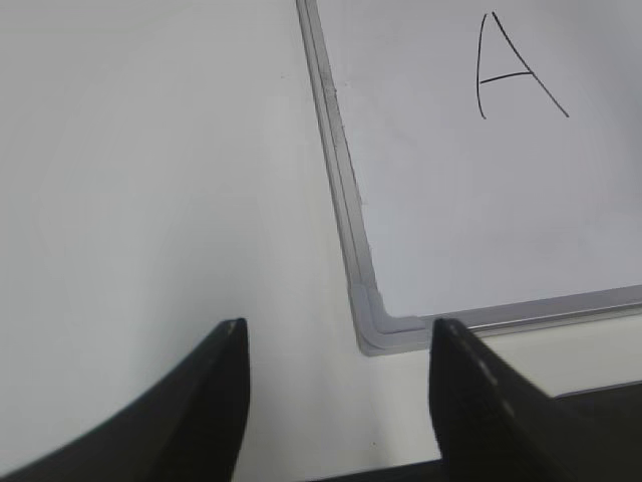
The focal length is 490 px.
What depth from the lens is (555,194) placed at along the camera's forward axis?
1.263ft

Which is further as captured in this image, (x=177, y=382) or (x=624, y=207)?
(x=624, y=207)

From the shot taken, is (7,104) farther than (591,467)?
Yes

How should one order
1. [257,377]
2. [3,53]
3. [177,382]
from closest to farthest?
[177,382] → [257,377] → [3,53]

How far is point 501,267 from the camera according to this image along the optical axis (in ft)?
1.169

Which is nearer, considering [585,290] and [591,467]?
[591,467]

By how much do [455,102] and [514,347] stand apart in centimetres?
21.6

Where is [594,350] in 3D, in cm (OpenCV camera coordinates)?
(18.0, 8.3, 32.8)

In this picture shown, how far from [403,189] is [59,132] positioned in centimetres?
30.3

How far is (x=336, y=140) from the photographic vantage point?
418mm

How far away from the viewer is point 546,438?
71mm

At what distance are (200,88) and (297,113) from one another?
9.7cm

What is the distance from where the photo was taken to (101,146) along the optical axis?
427mm

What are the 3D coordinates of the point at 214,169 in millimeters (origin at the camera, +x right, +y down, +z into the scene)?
(-89, -46, 411)

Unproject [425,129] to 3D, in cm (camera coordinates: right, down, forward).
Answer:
(8.9, -8.2, 42.2)

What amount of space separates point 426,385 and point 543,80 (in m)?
0.293

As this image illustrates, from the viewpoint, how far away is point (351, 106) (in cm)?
43.7

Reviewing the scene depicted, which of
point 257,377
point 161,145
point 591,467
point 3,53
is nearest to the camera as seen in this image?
point 591,467

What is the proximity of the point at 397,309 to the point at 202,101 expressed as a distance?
0.258 metres

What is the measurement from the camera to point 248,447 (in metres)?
0.305

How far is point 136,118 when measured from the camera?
17.38 inches

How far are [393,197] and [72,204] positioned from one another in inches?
10.09

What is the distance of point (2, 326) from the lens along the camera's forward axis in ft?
1.142
